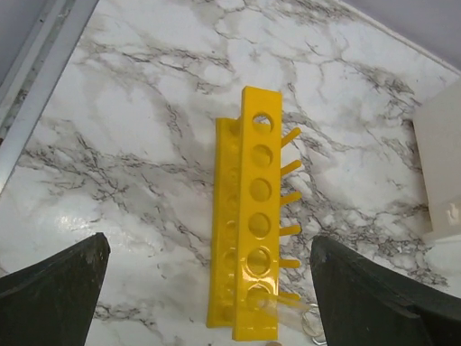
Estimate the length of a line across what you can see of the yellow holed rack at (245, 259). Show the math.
Physical span ≈ 22.6 cm
Opposite edges: (251, 339), (262, 89)
Span in the image = √((262 - 251)² + (339 - 89)²) = 250 px
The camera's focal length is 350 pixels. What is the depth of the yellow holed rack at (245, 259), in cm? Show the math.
Distance = focal length · physical span / span in the image = 350 · 22.6 / 250 = 31.6 cm
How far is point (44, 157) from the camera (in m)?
0.356
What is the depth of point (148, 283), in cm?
36.5
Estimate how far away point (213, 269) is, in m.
0.377
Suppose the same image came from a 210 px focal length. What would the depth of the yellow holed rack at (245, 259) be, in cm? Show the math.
Distance = focal length · physical span / span in the image = 210 · 22.6 / 250 = 19.0 cm
